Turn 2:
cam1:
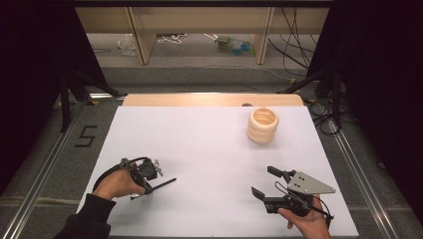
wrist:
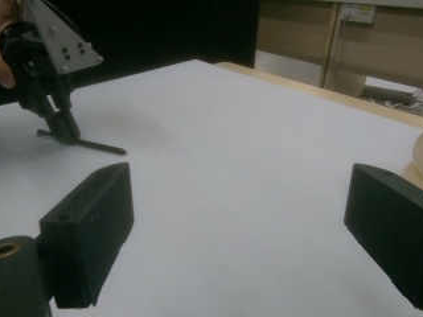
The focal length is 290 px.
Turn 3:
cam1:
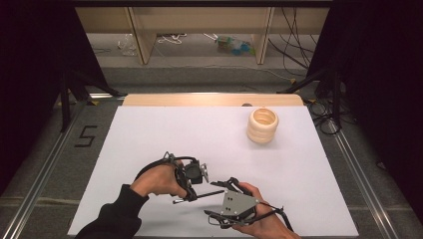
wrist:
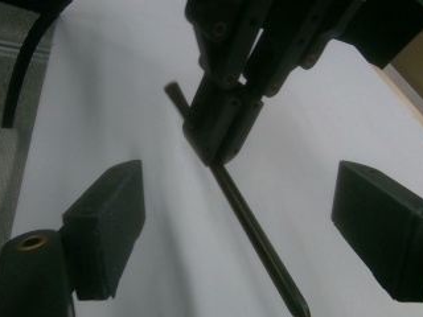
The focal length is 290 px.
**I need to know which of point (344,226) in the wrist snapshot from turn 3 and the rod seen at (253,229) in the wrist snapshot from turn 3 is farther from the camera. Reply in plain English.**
The rod seen at (253,229) in the wrist snapshot from turn 3 is more distant.

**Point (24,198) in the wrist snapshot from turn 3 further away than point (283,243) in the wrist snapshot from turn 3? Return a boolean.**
False

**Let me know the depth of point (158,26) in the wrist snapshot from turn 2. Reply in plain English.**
About 88.7 cm from the camera.

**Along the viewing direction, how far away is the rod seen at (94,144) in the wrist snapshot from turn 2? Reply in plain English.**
Roughly 36.7 cm from the viewpoint.

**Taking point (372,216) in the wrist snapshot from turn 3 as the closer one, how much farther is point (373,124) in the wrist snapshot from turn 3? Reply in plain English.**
It's 28.4 cm farther away.

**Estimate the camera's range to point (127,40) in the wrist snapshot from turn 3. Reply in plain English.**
Looks like 28.0 cm.

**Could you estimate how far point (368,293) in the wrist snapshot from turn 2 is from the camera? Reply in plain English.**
I'd say 19.6 cm.

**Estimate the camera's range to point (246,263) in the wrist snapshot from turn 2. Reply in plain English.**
About 21.9 cm from the camera.

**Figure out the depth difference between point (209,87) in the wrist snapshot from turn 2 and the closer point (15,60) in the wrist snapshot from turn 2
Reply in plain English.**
23.6 cm.

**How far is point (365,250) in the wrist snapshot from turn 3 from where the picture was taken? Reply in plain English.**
About 8.7 cm from the camera.

